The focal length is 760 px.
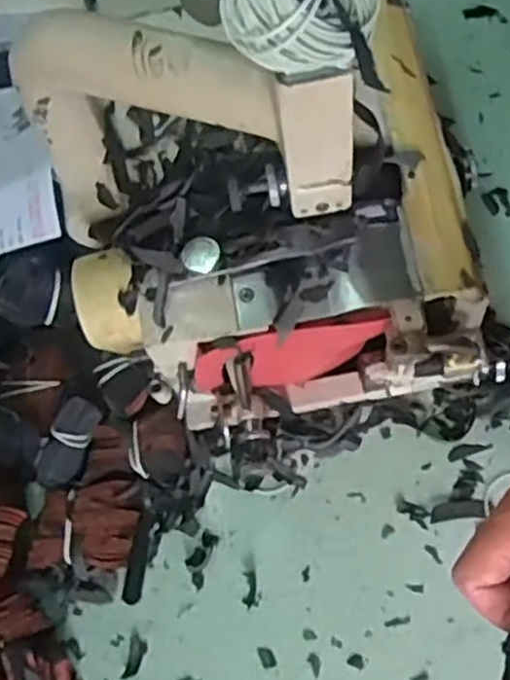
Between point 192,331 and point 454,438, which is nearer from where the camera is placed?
point 192,331

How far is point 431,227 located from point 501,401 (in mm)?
166

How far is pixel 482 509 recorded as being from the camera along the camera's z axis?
0.547 meters

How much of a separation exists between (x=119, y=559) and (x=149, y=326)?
18.4cm

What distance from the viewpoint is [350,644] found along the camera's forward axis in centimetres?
52.6

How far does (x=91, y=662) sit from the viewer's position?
0.542 metres

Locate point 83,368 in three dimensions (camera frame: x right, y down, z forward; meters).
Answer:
(-0.129, 0.022, 0.588)

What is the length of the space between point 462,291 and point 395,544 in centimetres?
19.9

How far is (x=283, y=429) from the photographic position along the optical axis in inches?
22.77

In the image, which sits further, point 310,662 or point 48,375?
point 48,375

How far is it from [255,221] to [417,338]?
124 mm

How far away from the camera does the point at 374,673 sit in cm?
51.8

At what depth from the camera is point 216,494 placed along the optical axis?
0.572 meters

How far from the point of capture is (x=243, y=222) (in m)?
0.474

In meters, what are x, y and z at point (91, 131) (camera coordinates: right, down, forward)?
(-0.105, -0.134, 0.504)

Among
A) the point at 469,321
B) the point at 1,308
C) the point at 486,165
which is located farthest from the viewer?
the point at 486,165

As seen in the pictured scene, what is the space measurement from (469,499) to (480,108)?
13.46 inches

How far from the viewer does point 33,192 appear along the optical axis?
1.841ft

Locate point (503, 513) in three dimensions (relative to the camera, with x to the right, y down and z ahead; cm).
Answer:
(11.1, 7.7, 33.1)

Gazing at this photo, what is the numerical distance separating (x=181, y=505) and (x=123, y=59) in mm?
318

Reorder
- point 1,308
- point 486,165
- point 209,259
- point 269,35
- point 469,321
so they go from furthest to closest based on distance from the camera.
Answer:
1. point 486,165
2. point 1,308
3. point 469,321
4. point 209,259
5. point 269,35

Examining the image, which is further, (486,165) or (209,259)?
(486,165)

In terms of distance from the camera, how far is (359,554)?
1.795ft
